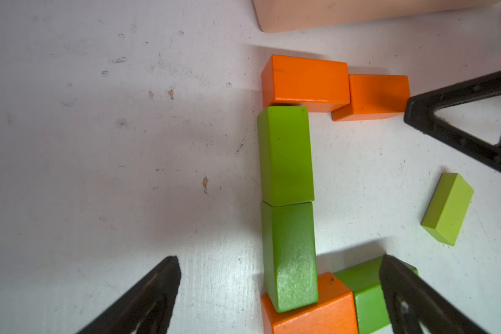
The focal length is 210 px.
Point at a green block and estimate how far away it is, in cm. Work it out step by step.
Location: (283, 125)
Edge pixels: (282, 106), (288, 204)
Apparent size = √((288 − 282)² + (204 − 106)²) = 98 px
Real size ≈ 5.8 cm
Distance from the camera = focal length × real size / apparent size = 210 × 5.8 / 98 = 12.4 cm
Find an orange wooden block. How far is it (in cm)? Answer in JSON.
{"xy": [380, 94], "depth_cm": 15.8}
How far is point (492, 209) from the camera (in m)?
0.24
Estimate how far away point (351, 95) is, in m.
0.15
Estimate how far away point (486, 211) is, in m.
0.23
